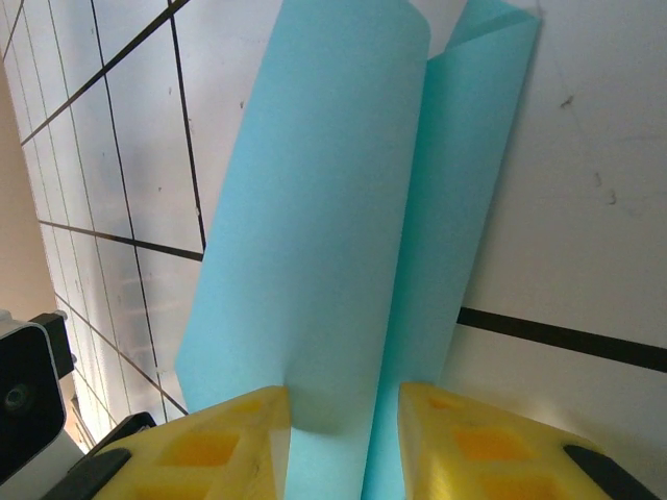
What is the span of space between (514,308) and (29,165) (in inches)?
24.21

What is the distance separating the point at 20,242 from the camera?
59.4 centimetres

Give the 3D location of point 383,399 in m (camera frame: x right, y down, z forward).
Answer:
(0.013, 0.036, 0.103)

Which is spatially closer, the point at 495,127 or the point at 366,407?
the point at 495,127

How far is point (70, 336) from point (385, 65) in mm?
605

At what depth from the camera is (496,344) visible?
84mm

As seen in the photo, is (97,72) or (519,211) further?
(97,72)

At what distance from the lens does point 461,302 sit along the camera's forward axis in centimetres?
8.9

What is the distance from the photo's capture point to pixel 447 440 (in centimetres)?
6.6

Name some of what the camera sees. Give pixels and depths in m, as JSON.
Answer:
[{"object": "bowed layers", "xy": [339, 422], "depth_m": 0.107}]

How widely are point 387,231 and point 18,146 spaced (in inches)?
26.81

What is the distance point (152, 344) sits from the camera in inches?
10.53

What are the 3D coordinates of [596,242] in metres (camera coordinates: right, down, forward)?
(0.044, -0.002, 0.067)

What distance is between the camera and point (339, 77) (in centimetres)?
9.2

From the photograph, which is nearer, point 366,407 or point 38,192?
point 366,407

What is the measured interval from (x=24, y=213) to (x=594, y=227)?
2.363ft

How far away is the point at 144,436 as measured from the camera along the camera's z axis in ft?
0.226

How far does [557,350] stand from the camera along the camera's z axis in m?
0.076
